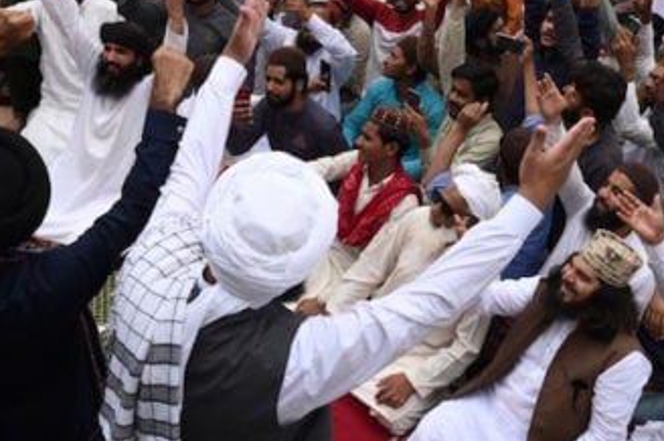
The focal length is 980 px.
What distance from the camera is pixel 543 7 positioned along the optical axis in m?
4.72

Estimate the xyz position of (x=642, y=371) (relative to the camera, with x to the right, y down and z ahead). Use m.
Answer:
(0.97, 0.47, 3.14)

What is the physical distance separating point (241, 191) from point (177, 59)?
561mm

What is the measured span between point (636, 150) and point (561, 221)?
72cm

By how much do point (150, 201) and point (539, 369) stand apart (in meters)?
1.80

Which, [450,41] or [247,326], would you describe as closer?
[247,326]

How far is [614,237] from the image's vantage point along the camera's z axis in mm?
3101

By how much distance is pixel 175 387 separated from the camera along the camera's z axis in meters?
1.75

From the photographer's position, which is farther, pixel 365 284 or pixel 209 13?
pixel 209 13

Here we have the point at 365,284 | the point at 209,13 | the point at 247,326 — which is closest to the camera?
the point at 247,326

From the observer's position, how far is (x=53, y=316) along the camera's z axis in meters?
1.87

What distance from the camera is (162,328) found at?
5.66 feet

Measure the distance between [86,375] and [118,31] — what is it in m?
2.34

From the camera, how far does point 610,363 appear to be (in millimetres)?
3158

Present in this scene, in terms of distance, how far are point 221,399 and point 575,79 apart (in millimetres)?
2504

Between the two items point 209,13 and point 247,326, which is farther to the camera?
point 209,13

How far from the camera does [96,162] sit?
4456 millimetres

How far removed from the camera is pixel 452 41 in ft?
15.0

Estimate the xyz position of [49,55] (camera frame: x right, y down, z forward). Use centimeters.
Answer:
(-136, -79, 464)

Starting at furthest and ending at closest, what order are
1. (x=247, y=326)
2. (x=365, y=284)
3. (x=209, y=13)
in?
(x=209, y=13)
(x=365, y=284)
(x=247, y=326)

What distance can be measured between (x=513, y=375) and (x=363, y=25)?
2.65m

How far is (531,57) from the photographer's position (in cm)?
392

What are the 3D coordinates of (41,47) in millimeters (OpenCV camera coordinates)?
(-1447, -863, 4816)
